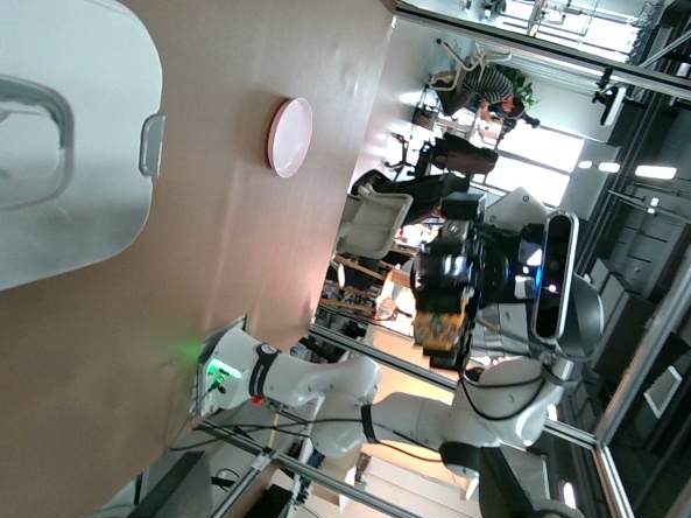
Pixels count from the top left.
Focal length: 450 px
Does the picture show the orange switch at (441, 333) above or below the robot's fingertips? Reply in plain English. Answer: The orange switch at (441, 333) appears above the robot's fingertips in the picture.
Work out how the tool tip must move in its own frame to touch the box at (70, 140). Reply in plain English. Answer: In the gripper's frame, the offset from the fingertips to the box at (70, 140) is 0.249 m left, 0.165 m up and 0.230 m forward.
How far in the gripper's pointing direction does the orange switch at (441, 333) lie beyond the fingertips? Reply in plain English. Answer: In the gripper's forward direction, the gap from the tips to the orange switch at (441, 333) measures 0.201 m.
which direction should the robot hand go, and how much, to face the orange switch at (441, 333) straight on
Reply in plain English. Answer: For the TCP to aim directly at the orange switch at (441, 333), the required in-plane correction is 0.062 m right and 0.006 m up.
